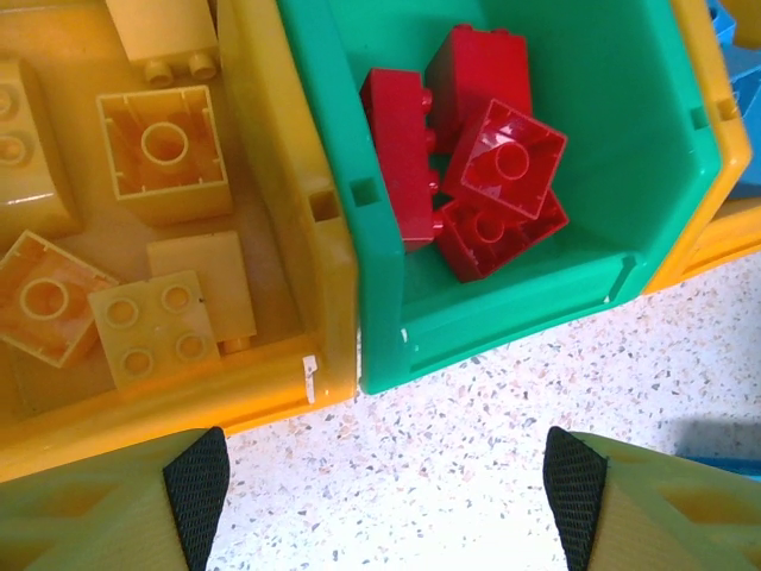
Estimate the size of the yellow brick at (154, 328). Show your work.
Real span ≈ 3.0 cm
Edge pixels: (142, 282), (167, 376)
Span in the image = √((167 - 142)² + (376 - 282)²) = 97 px
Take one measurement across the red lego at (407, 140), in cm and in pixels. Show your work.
Real span ≈ 6.2 cm
Edge pixels: (389, 70), (434, 237)
Span in the image = √((434 - 389)² + (237 - 70)²) = 173 px
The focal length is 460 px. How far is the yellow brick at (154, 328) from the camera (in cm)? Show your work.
Depth = focal length · real span / span in the image = 460 · 3.0 / 97 = 14.2 cm
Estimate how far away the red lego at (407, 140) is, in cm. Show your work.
Depth = focal length · real span / span in the image = 460 · 6.2 / 173 = 16.5 cm
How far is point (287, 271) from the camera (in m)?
0.174
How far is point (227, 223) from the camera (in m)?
0.178
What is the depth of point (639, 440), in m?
0.220
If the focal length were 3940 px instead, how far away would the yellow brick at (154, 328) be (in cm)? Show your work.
Depth = focal length · real span / span in the image = 3940 · 3.0 / 97 = 121.9 cm
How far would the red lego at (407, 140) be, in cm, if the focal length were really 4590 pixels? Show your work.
Depth = focal length · real span / span in the image = 4590 · 6.2 / 173 = 164.5 cm
